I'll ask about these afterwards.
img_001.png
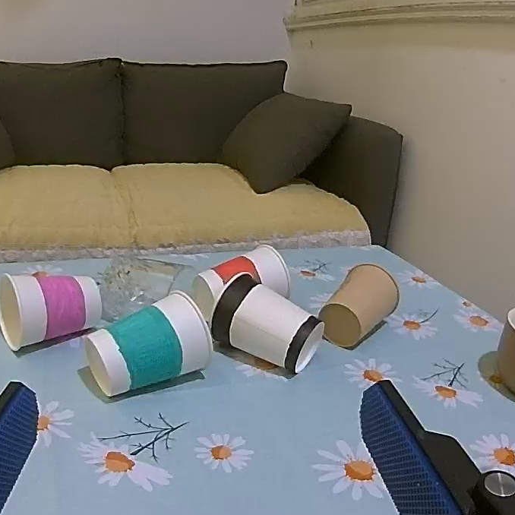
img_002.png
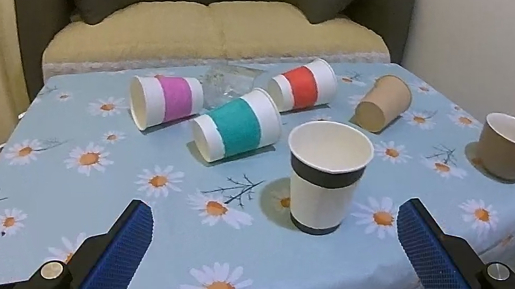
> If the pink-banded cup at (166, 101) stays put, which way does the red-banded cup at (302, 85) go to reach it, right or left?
left
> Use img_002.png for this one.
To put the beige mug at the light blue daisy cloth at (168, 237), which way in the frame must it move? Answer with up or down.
down
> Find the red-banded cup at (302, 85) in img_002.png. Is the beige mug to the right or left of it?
right
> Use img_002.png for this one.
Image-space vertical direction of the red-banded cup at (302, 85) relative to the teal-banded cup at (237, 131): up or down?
up
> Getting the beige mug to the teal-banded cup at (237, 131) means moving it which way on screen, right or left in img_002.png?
left
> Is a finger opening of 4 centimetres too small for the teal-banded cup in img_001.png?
yes
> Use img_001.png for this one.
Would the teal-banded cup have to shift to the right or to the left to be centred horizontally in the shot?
right
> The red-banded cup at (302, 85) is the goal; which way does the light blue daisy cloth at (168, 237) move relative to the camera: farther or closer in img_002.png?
farther
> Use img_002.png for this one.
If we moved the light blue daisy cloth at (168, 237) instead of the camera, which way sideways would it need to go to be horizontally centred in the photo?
right
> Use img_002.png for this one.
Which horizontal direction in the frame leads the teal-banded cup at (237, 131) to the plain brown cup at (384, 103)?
right
